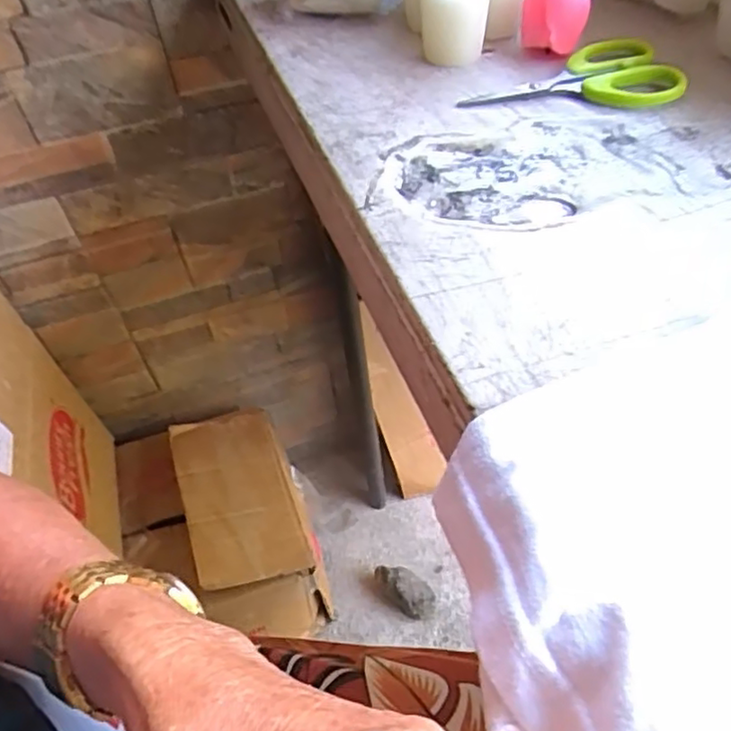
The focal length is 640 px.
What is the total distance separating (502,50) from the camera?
1.282 feet

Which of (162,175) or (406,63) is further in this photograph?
(162,175)

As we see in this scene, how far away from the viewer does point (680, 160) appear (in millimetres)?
307

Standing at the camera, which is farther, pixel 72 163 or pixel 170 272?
pixel 170 272

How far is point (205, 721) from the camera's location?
15.9cm

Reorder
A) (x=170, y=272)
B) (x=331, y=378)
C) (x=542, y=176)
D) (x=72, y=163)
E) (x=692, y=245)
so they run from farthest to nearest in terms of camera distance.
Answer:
(x=331, y=378)
(x=170, y=272)
(x=72, y=163)
(x=542, y=176)
(x=692, y=245)

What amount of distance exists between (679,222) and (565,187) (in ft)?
0.181

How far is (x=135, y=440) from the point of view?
0.906 m

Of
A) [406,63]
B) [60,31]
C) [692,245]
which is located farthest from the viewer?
[60,31]

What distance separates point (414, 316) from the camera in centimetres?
25.6

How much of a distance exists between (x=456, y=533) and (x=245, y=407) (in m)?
0.760

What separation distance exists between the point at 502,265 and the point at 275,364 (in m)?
0.685

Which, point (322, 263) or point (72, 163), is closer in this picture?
point (72, 163)

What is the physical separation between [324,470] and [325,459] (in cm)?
2.0

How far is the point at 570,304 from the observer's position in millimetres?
240

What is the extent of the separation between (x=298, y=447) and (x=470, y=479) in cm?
90.5

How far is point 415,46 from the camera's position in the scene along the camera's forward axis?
16.18 inches

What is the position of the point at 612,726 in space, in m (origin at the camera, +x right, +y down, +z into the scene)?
(0.060, 0.088, 0.150)

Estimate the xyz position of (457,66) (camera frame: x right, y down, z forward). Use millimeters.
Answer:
(54, -174, 382)

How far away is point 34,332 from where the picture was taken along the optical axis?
0.746 m

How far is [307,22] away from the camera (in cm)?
43.8

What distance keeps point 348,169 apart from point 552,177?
99mm

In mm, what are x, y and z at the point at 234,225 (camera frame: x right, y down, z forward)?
(-148, -159, 748)
